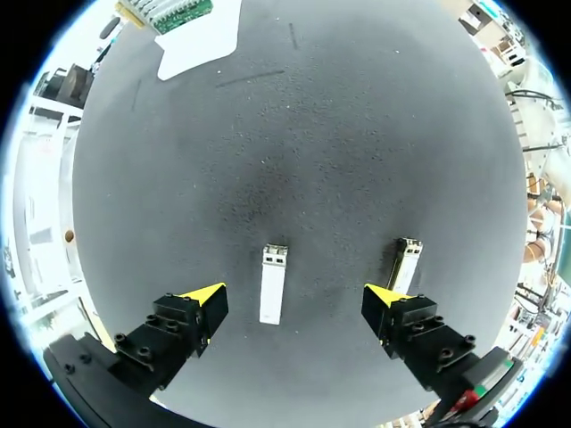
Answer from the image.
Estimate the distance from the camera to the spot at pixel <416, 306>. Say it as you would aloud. Sixty-four millimetres
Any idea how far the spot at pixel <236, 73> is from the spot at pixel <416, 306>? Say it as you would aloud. One hundred eighty-four millimetres
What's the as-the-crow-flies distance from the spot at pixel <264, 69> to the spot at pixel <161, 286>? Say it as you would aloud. One hundred ninety-three millimetres
